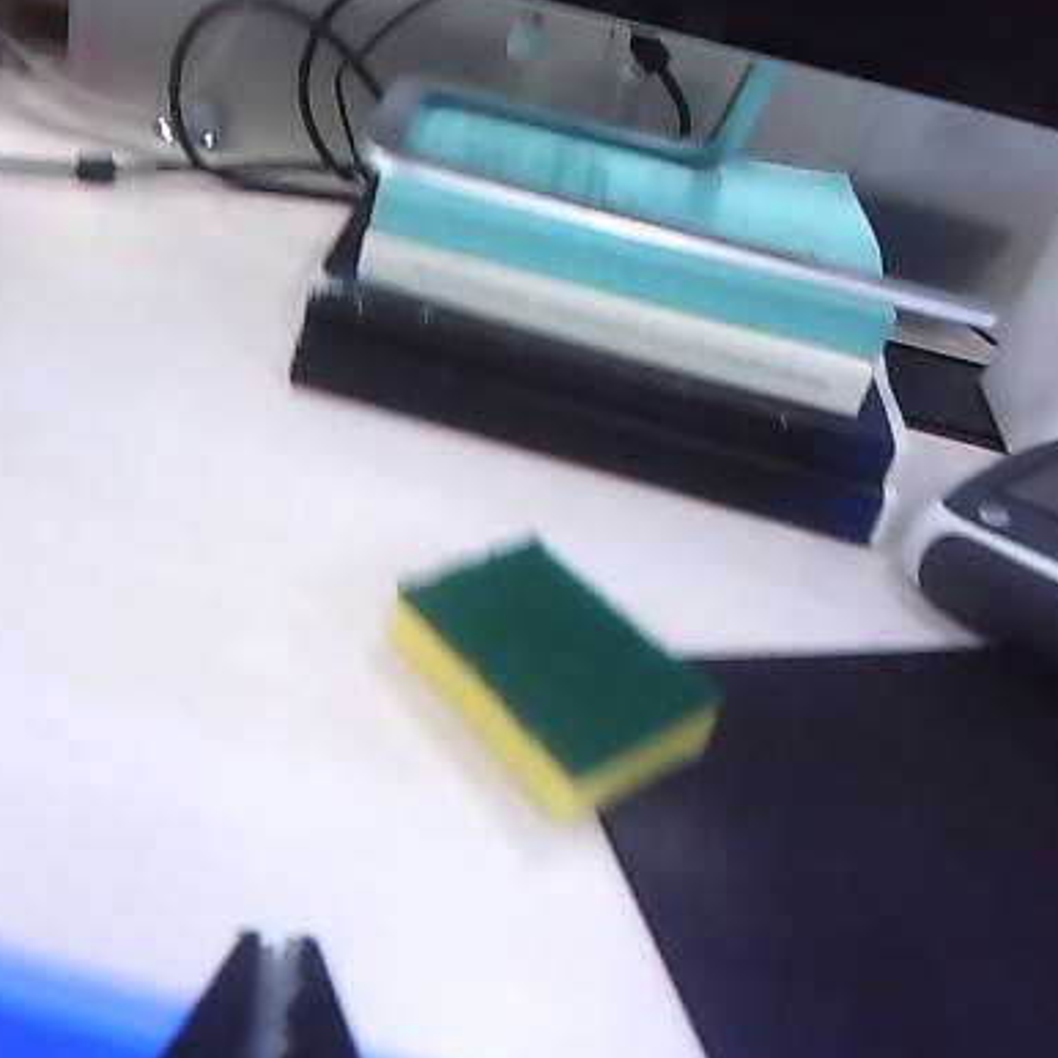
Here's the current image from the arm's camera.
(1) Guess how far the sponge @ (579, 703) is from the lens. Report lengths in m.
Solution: I'd say 0.420 m.
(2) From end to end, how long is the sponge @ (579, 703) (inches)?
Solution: It measures roughly 4.0 in.
